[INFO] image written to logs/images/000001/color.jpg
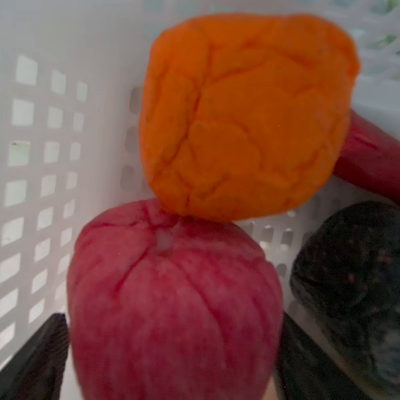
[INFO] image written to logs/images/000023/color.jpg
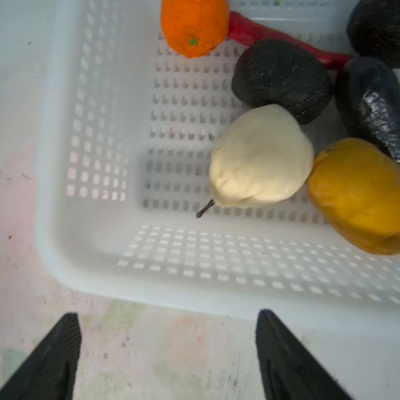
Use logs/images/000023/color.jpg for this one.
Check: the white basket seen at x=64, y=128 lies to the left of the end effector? yes
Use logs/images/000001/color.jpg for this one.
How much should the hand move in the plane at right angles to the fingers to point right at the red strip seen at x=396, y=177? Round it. You point straight at the red strip seen at x=396, y=177 after moving 9 cm right and 4 cm up.
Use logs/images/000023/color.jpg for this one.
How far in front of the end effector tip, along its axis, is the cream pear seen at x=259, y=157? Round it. The along-axis distance from the fingertips to the cream pear seen at x=259, y=157 works out to 11 cm.
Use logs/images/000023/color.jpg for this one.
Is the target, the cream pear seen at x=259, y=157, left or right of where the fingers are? Aligning the TCP with the cream pear seen at x=259, y=157 requires a shift to the right.
